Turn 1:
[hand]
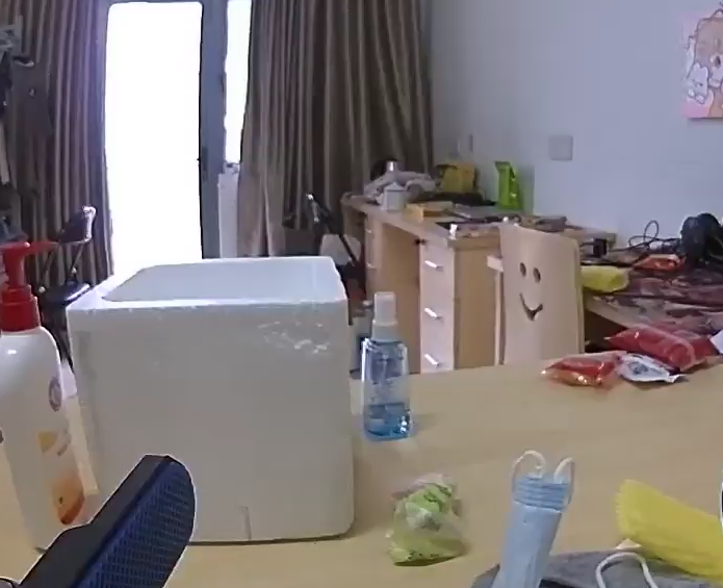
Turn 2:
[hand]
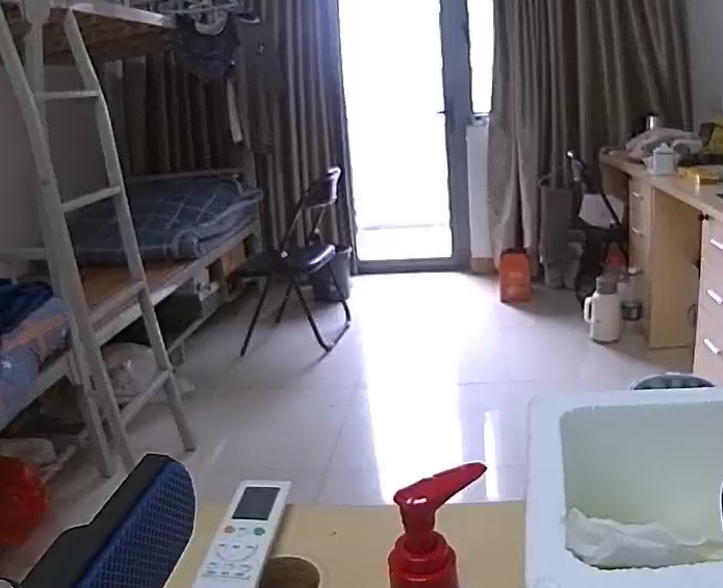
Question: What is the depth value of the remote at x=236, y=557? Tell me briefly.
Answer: I'd say 0.46 m.

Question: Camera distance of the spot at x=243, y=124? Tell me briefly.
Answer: That's 3.27 m.

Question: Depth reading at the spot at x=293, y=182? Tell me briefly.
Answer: It's 3.66 m away.

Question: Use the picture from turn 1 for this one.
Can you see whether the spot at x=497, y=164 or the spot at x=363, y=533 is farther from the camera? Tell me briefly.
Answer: It would be the spot at x=497, y=164.

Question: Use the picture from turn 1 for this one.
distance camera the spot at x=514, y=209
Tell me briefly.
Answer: Maybe 2.65 m.

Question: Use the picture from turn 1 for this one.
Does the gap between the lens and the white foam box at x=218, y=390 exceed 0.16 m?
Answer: Yep

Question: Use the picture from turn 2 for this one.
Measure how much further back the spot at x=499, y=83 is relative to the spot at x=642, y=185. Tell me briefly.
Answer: The spot at x=499, y=83 is 0.90 m farther back.

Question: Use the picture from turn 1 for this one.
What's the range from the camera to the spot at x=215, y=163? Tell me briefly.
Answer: It's 3.81 m away.

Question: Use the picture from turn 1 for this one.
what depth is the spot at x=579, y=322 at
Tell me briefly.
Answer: 1.07 m, roughly.

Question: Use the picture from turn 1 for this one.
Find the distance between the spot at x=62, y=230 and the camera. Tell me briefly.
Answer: I'd estimate 2.69 m.

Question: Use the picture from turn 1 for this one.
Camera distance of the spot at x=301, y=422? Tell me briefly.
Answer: It's about 0.38 m away.

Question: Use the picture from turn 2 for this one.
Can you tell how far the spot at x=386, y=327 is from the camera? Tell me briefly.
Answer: Looks like 3.03 m.

